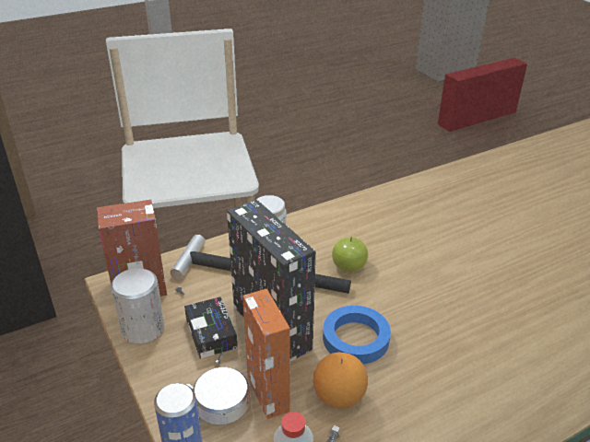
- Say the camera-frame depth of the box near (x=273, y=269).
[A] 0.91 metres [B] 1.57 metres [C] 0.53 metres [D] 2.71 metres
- A
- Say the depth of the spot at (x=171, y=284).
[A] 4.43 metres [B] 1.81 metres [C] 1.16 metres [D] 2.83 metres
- C
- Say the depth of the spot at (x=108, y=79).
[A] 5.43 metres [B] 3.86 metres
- B
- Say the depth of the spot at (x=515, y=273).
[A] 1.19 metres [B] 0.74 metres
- A
